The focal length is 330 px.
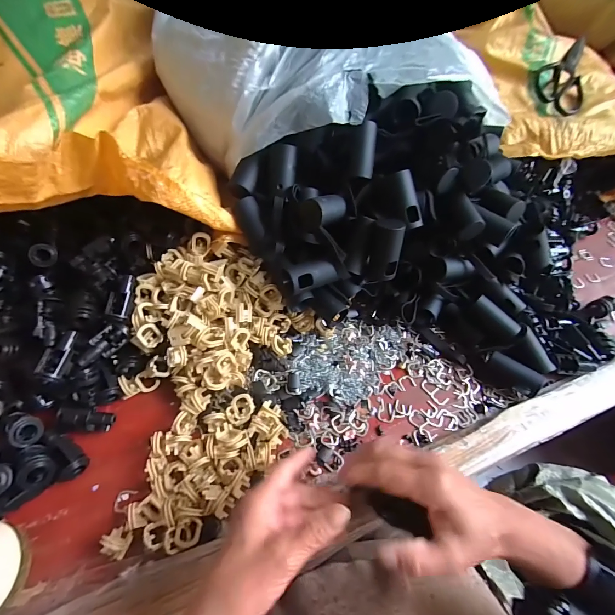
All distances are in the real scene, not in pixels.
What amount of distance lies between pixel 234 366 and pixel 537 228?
0.407 m

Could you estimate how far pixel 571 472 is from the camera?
61.8cm

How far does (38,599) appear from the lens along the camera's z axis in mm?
271

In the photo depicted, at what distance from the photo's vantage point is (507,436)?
0.372 metres

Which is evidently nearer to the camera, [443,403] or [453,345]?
[443,403]

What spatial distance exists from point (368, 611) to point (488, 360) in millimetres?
299

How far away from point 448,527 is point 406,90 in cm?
41.4

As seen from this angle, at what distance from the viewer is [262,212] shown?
0.379 meters

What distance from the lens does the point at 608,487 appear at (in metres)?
0.550

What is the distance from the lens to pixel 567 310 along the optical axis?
17.46 inches

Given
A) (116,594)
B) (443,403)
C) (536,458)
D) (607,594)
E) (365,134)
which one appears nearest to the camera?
(607,594)

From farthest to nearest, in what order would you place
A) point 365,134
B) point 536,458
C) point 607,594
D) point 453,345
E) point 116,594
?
point 536,458, point 453,345, point 365,134, point 116,594, point 607,594

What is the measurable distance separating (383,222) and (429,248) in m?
0.088

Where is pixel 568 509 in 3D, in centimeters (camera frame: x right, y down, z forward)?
(36.0, 27.8, 45.1)

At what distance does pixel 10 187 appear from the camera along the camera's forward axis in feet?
0.946

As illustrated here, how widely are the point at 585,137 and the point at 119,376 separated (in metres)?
0.771

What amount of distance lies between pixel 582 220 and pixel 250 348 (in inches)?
24.23

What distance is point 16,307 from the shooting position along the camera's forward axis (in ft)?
1.339

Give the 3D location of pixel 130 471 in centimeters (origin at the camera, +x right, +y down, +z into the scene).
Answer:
(-18.1, 16.8, 33.3)

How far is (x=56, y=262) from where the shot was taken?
39.7 centimetres

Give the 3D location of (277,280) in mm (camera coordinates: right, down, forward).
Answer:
(-35, -31, 384)

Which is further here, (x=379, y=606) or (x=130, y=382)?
(x=130, y=382)

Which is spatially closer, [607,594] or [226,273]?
[607,594]
